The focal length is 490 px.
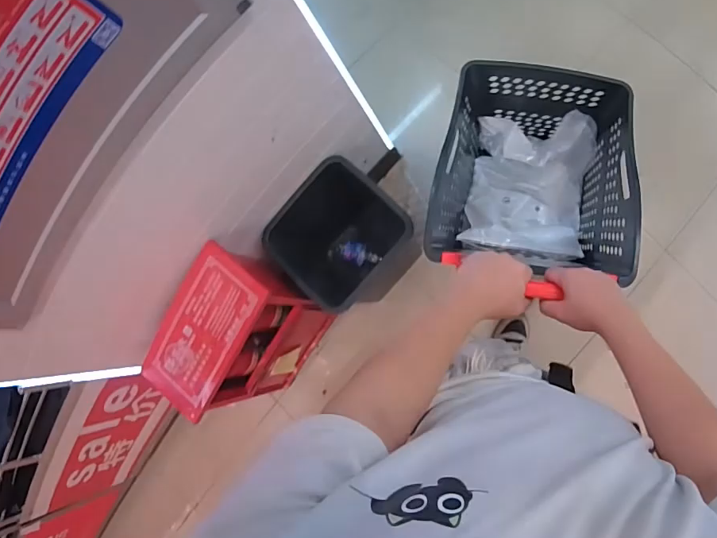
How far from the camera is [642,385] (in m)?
0.409

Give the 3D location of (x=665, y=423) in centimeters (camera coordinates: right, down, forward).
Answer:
(27.2, 14.1, 36.2)

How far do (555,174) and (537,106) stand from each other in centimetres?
19.7

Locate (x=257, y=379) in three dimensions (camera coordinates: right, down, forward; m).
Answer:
(-0.281, 0.289, 1.278)

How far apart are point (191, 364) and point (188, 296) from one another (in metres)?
0.149

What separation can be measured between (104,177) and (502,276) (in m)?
0.582

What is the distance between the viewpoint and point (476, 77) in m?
1.023

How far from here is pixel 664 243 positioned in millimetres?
1386

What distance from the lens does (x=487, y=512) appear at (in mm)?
216

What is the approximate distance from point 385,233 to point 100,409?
938mm

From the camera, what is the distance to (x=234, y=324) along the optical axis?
1.035 m

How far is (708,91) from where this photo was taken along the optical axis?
128.8 centimetres

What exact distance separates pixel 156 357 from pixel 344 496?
3.111 ft

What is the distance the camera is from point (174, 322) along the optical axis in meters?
1.065

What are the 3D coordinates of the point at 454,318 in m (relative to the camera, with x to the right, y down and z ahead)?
(0.111, 0.057, 0.562)

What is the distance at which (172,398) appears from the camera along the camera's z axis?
1.050 meters

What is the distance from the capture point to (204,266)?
1045 millimetres
